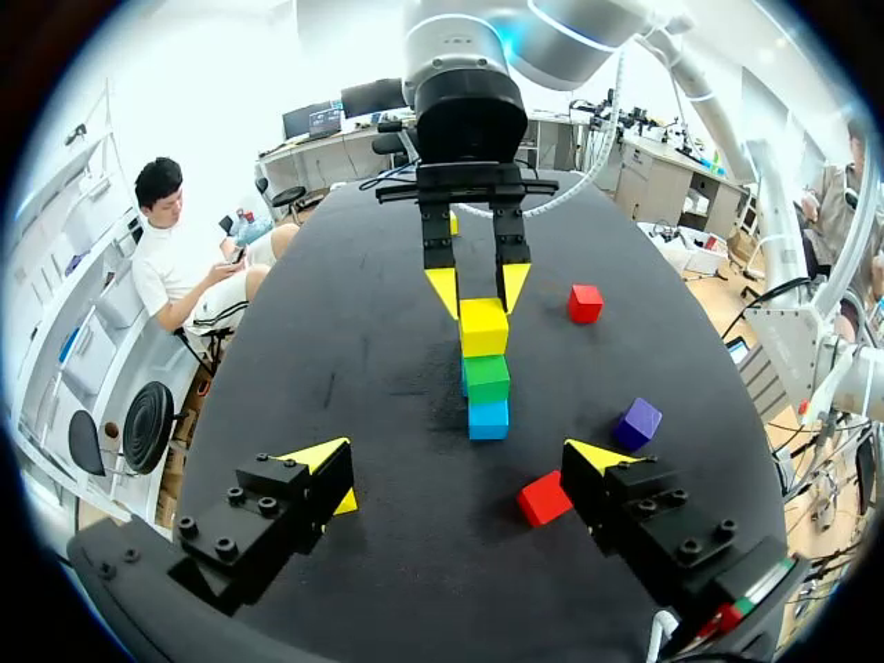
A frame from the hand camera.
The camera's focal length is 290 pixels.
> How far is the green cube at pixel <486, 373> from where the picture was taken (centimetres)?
20.3 centimetres
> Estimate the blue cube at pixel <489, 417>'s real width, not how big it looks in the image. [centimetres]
2.9 centimetres
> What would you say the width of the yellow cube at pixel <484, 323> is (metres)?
0.032 metres
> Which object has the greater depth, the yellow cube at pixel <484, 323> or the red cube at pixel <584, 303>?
The red cube
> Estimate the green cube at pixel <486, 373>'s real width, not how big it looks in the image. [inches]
1.2 inches
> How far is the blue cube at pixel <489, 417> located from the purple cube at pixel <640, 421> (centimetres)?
12.7 centimetres
